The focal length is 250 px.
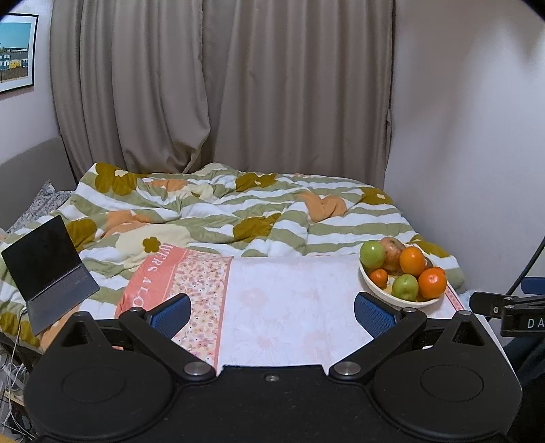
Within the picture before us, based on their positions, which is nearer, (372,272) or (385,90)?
(372,272)

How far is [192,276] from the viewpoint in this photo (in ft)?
1.58

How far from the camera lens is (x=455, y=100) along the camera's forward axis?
2.517 ft

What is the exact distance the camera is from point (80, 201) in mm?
932

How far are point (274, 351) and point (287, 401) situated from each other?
32.9 cm

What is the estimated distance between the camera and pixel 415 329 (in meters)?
0.08

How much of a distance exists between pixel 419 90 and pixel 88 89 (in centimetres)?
189.9

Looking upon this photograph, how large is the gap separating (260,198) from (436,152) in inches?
34.88

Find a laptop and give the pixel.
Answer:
(50, 269)

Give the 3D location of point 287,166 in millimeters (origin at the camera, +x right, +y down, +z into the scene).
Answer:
(93, -451, 1590)

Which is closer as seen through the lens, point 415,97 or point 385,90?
point 415,97

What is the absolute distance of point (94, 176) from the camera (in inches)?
39.07

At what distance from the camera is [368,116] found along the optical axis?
1395mm

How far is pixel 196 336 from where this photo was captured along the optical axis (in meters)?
0.37

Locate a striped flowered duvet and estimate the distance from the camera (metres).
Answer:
[238,211], 1.070 metres

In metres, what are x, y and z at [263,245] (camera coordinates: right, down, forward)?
(-0.030, 0.025, 0.817)

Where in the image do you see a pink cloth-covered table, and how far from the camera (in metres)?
(290, 300), 0.441 metres

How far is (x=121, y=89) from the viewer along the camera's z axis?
3.568ft

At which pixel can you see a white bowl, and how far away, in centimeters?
(402, 302), 39.4 centimeters

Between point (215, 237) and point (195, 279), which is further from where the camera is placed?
point (215, 237)

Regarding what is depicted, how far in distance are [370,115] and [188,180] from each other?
1157 millimetres
